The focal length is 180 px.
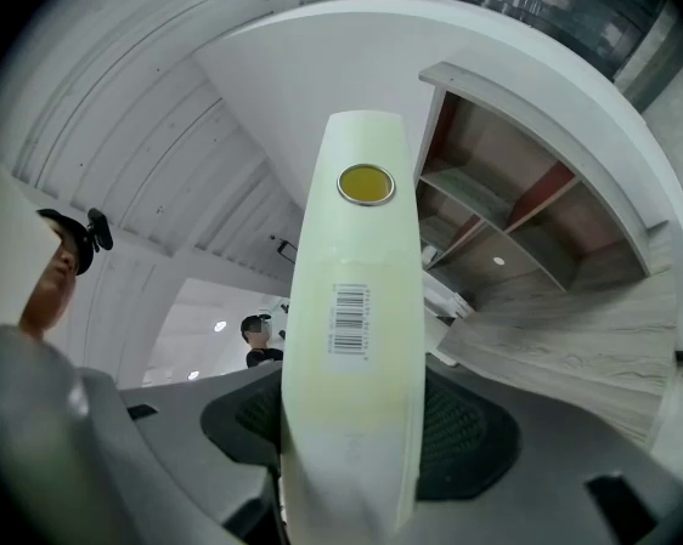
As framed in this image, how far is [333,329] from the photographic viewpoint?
0.243ft

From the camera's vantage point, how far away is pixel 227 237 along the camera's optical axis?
1.918 m

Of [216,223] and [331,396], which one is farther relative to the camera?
[216,223]

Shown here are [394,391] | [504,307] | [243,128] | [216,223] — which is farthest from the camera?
[216,223]

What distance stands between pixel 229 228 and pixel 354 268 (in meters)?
2.229

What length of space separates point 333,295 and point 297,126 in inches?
52.93

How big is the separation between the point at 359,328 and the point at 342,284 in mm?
20

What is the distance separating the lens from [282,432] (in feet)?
0.210

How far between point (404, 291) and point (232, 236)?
232.2cm

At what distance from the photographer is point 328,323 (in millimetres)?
75

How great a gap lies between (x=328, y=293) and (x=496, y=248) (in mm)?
897

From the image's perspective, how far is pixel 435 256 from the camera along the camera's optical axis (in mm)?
1032

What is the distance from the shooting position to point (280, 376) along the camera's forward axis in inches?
2.91

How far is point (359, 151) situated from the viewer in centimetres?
9.9

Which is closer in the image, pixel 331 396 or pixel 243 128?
pixel 331 396

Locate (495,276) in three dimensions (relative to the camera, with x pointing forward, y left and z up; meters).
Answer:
(0.795, -0.827, -0.019)

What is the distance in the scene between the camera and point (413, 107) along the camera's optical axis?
426 mm

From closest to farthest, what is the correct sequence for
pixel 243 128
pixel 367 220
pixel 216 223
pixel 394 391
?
pixel 394 391 → pixel 367 220 → pixel 243 128 → pixel 216 223

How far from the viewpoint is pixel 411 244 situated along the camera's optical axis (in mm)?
81

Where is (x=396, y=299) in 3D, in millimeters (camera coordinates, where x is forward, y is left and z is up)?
(75, -23, -11)

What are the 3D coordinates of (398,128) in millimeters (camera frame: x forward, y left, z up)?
(101, -36, 98)

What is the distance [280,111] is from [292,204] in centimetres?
146.9

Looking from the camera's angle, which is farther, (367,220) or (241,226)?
(241,226)
